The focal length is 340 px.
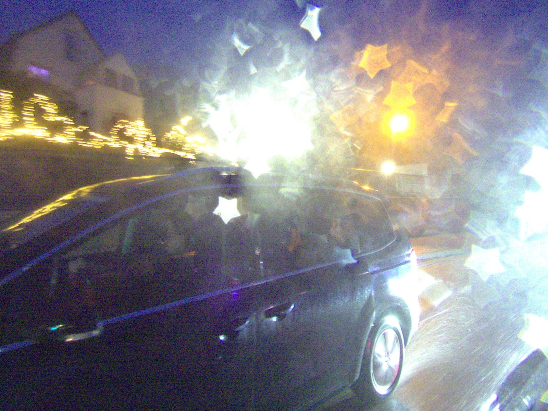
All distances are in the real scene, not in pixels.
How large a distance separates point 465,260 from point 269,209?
9258 millimetres

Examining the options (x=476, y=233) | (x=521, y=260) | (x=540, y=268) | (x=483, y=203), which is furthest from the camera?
(x=483, y=203)

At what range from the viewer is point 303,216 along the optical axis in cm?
234

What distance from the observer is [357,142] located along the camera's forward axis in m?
64.5

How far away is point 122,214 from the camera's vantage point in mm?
1441

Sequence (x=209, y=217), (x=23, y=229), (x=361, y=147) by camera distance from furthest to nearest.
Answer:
1. (x=361, y=147)
2. (x=23, y=229)
3. (x=209, y=217)

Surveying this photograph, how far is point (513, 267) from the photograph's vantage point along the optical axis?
845 centimetres

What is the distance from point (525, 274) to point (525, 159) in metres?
41.8

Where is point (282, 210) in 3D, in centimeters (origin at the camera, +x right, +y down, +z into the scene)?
(5, 3, 234)

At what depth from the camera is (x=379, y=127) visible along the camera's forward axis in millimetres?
80104

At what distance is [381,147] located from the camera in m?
79.5

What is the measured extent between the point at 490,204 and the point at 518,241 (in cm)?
6432

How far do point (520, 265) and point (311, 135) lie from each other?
2315 inches

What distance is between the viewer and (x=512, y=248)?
1215cm

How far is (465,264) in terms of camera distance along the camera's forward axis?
8.84 metres

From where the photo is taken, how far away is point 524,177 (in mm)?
38014

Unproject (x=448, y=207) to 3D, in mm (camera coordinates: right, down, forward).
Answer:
(8691, 107, 17720)

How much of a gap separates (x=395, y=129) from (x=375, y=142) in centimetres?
6843

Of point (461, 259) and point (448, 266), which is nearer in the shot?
point (448, 266)

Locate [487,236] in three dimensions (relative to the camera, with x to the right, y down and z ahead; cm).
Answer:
(889, 126, 1489)

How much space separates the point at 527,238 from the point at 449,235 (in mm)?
3025

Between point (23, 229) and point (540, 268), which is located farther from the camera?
point (540, 268)
